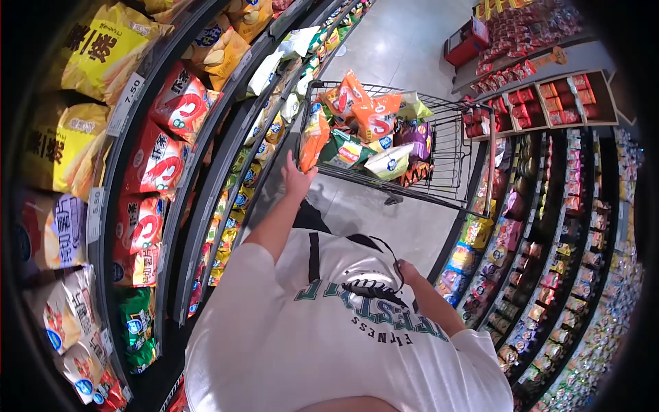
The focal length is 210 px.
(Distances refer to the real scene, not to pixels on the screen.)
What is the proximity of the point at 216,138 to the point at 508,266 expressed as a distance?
5.660 ft

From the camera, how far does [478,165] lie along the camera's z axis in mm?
1510

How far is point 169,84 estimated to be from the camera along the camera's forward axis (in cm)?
25.9

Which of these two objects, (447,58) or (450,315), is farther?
(447,58)

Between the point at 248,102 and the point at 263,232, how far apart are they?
1.737 feet

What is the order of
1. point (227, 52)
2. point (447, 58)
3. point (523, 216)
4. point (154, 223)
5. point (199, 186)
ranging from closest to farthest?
point (227, 52)
point (154, 223)
point (199, 186)
point (523, 216)
point (447, 58)

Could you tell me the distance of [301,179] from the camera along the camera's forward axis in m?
0.594

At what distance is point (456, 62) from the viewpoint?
53.70 inches

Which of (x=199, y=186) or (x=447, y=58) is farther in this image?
(x=447, y=58)

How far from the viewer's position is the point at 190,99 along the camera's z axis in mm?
321

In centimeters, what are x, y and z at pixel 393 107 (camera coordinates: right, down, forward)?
(19.5, -32.8, 56.2)

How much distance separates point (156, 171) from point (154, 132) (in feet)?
0.264

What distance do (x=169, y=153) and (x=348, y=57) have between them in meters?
1.596

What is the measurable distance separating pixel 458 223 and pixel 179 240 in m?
1.835

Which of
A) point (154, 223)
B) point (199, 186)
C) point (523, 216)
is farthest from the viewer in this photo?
point (523, 216)

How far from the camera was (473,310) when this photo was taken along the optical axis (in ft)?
3.645

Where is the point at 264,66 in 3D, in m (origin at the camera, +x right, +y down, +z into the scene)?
(-0.195, -0.455, 0.506)

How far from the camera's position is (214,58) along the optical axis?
299 millimetres

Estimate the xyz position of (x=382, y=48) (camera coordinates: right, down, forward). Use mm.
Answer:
(453, -1423, 1339)

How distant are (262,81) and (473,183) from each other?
1750mm

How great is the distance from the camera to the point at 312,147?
0.599m

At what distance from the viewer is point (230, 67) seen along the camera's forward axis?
365 millimetres
